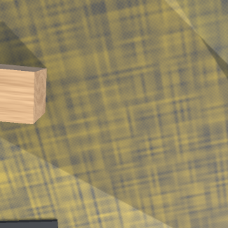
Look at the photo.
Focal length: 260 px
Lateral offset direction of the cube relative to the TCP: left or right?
Left
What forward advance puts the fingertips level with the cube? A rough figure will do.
About 0.06 meters
